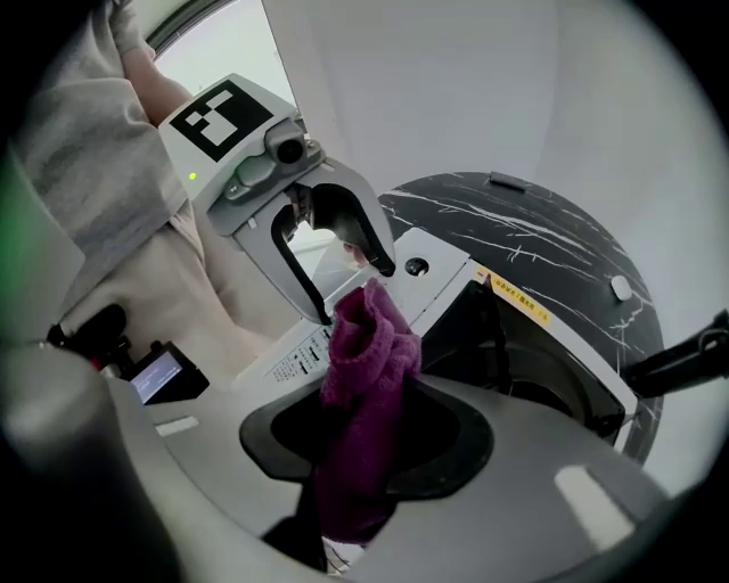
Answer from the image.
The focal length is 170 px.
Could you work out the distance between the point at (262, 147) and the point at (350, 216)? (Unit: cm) approximately 8.7 centimetres
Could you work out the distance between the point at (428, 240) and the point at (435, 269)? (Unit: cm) approximately 4.0 centimetres
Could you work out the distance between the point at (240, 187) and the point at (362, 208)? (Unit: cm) approximately 9.4 centimetres
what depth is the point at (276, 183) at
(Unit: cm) approximately 10.9 centimetres
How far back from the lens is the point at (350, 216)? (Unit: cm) approximately 14.4 centimetres
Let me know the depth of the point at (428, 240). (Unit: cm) approximately 17.5 centimetres
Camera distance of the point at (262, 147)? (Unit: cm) approximately 8.7 centimetres
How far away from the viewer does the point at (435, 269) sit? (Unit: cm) approximately 15.4 centimetres
